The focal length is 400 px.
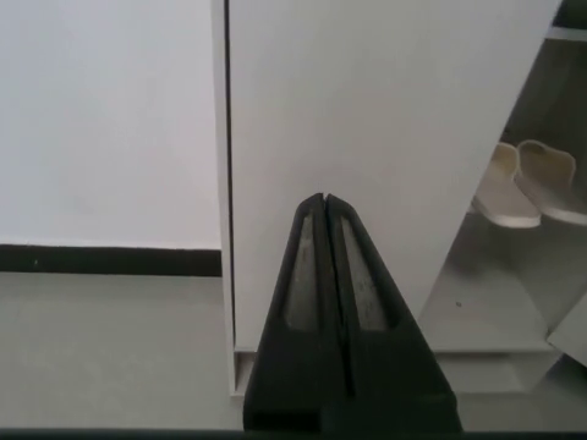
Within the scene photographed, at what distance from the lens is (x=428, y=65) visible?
0.204 metres

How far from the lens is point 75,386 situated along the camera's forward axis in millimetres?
419

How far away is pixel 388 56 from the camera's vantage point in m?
0.199

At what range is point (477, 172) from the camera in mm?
250

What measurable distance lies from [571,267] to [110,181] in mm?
480

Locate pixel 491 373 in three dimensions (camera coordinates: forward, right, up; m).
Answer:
(0.462, 0.228, -0.178)

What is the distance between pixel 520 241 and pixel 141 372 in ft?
1.483

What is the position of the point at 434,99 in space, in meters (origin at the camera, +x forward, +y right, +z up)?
(0.216, 0.075, 0.064)

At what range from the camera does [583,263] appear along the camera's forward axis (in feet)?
1.200

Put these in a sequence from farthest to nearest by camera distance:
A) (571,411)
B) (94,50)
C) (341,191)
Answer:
(571,411), (94,50), (341,191)

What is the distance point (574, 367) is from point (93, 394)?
0.561m

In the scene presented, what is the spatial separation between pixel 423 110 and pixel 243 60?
0.099 metres

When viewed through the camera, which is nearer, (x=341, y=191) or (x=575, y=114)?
(x=341, y=191)

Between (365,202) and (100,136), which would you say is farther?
(100,136)

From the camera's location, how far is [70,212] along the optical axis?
1.540 ft

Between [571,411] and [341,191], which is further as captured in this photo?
[571,411]

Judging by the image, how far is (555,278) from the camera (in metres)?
0.402

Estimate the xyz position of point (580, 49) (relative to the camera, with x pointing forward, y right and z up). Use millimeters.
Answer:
(387, 275, 164)

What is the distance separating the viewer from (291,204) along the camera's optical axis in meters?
0.252

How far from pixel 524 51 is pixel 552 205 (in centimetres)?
16.2

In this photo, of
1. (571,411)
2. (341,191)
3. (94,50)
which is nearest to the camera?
(341,191)

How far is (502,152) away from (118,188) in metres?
0.395

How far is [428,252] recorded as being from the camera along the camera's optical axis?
0.293 metres
